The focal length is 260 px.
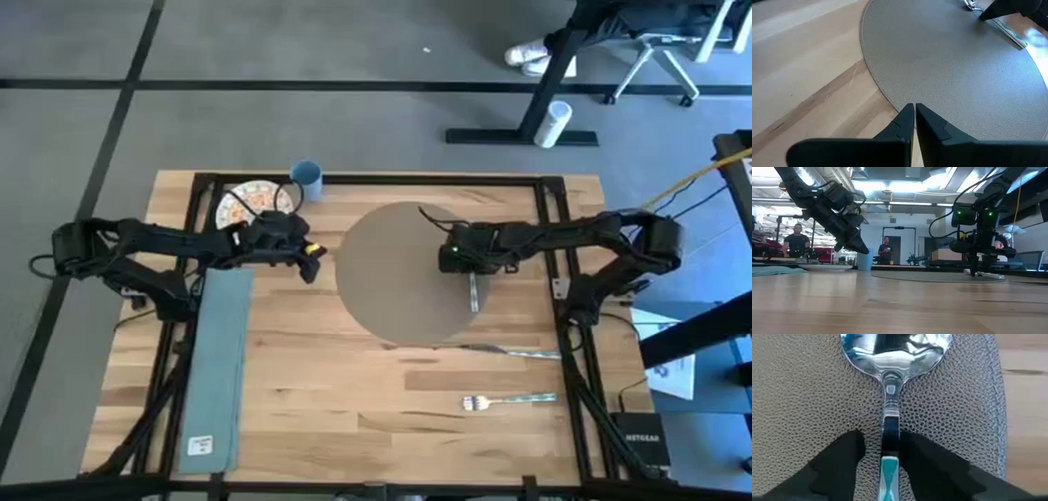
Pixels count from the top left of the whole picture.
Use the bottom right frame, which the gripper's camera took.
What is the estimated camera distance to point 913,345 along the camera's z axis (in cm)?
9.7

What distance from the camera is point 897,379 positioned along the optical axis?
9.9 centimetres

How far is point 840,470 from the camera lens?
69mm

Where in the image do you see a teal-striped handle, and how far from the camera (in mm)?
(889, 486), 101 mm

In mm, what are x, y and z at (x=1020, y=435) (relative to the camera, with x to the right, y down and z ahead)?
(49, 7, 113)

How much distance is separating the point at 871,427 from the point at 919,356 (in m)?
0.035

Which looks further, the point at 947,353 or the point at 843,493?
the point at 947,353

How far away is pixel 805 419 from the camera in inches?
4.16

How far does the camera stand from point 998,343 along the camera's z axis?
0.107 metres

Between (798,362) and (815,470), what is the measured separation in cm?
5.5

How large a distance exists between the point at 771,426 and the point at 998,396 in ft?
0.312

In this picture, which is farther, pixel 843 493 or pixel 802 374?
pixel 802 374

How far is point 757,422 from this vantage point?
0.344 feet

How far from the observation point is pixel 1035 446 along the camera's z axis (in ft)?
0.376

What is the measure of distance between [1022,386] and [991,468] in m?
0.035

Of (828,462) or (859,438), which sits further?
(859,438)

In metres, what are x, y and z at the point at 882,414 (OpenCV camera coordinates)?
(-0.008, -0.001, 0.106)

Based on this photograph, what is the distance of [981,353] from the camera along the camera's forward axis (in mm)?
104
